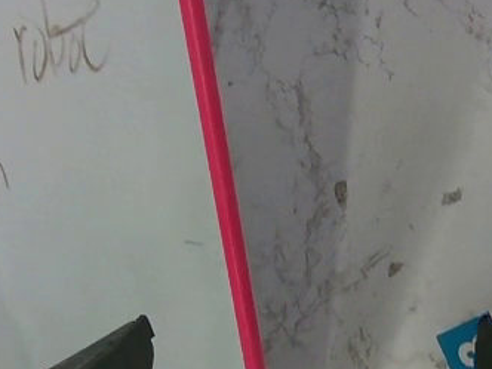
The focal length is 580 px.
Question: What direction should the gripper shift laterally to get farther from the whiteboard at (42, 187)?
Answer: Right

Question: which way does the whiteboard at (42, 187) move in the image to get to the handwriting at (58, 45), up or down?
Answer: Up

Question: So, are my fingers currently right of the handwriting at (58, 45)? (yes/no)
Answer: Yes

